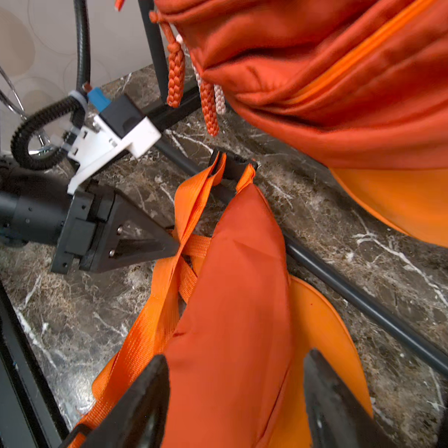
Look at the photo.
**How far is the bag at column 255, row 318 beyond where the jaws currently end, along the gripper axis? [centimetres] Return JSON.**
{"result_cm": 11.0}

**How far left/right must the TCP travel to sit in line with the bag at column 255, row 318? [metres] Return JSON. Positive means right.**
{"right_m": 0.017}

